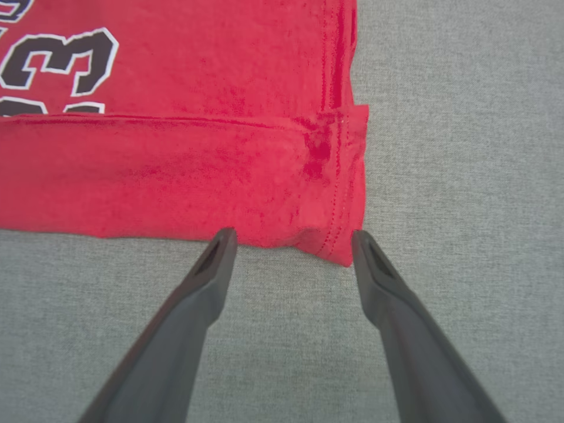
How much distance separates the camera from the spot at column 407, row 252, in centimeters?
Somewhere near 15.4 centimeters.
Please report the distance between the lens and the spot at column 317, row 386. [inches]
It's about 5.8 inches away.
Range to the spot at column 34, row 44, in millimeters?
I'd estimate 178 millimeters.
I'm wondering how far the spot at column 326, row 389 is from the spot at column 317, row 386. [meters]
About 0.005 meters apart.
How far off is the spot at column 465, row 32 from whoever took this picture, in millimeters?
That's 181 millimeters.
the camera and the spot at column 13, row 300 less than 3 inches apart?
no
